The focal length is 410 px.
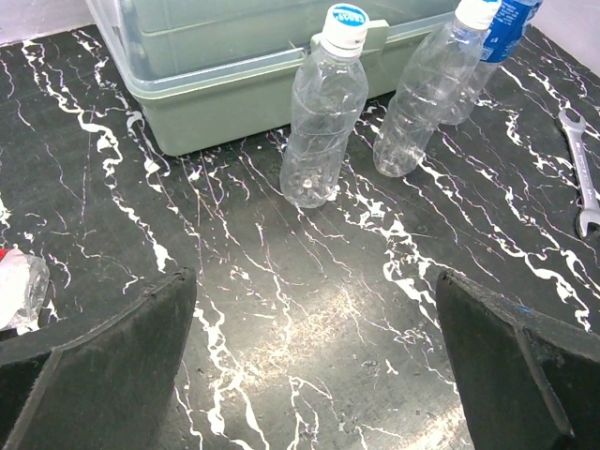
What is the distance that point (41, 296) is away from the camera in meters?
0.371

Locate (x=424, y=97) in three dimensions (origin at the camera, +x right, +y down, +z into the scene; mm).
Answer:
(119, -122, 383)

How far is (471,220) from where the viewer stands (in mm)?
465

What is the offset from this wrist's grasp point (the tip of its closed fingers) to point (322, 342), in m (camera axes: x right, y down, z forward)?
(0.016, 0.091, 0.228)

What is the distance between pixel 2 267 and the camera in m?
0.334

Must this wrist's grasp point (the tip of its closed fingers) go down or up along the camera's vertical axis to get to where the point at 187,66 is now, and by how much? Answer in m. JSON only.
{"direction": "up", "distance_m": 0.162}

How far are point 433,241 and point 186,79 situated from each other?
301 millimetres

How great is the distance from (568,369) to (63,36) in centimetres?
64.6

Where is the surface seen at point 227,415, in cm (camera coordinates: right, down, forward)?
(-6.0, 15.9, 33.9)

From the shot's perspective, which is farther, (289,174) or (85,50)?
(85,50)

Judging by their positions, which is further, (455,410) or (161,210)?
(161,210)

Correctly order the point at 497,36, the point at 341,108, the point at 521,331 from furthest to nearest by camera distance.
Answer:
the point at 497,36 → the point at 341,108 → the point at 521,331

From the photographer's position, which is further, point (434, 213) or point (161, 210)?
point (434, 213)

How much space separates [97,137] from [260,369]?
315mm

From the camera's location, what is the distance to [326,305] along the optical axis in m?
0.396

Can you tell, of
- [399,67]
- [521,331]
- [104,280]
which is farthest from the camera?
[399,67]

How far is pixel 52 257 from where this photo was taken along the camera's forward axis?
0.391 m

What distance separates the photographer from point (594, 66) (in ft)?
2.122

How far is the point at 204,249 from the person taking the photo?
41.1 centimetres

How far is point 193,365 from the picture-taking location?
356mm

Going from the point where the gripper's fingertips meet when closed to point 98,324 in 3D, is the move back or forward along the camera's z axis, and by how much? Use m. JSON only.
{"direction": "back", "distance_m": 0.056}

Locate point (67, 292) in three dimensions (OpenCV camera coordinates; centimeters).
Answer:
(-21.0, 6.1, 37.6)

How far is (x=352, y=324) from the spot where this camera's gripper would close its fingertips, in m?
0.256

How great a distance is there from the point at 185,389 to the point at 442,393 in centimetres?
23.0

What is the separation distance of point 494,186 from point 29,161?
53.3cm

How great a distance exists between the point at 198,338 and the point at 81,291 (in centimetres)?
11.7

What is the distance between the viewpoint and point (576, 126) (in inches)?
22.20
